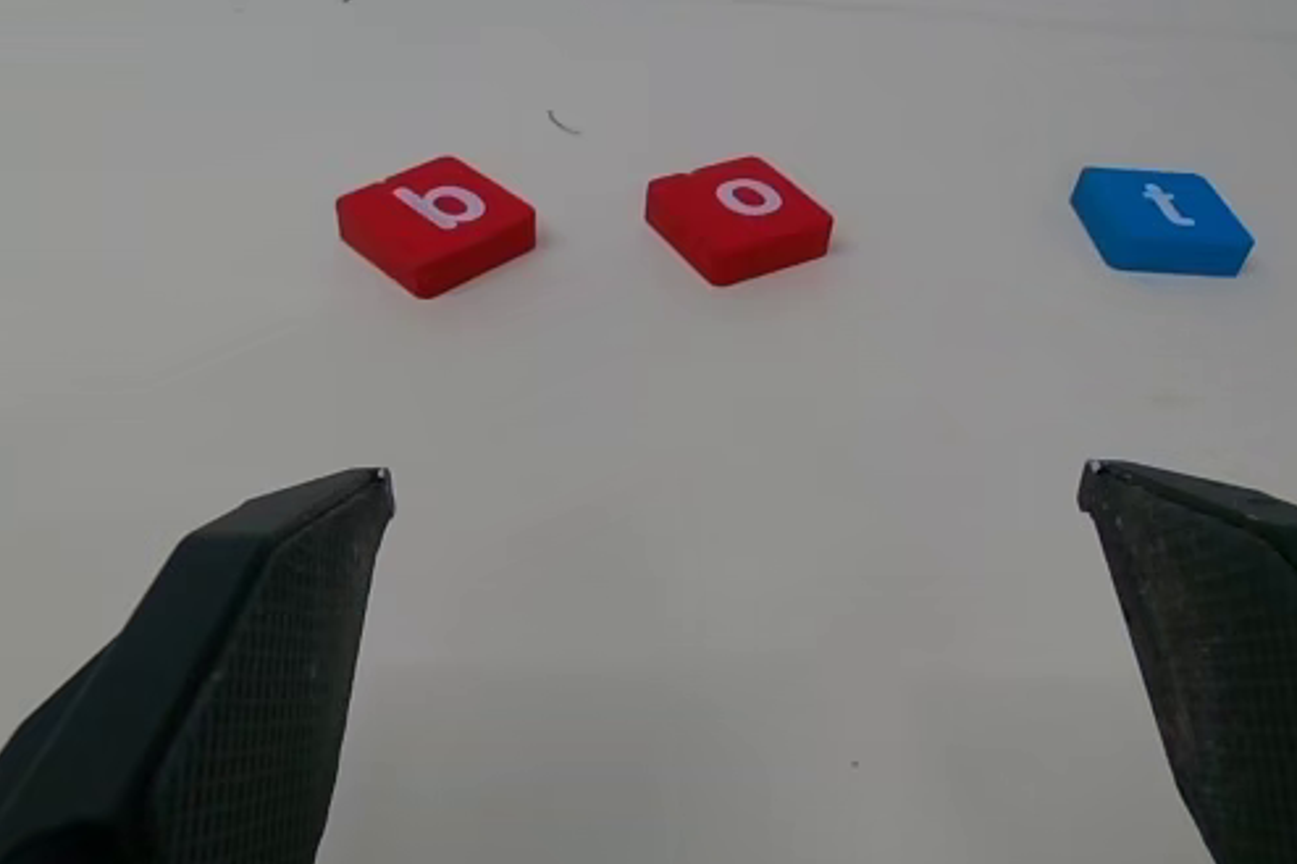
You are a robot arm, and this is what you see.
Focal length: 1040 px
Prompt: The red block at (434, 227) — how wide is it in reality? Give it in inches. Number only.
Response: 1.4

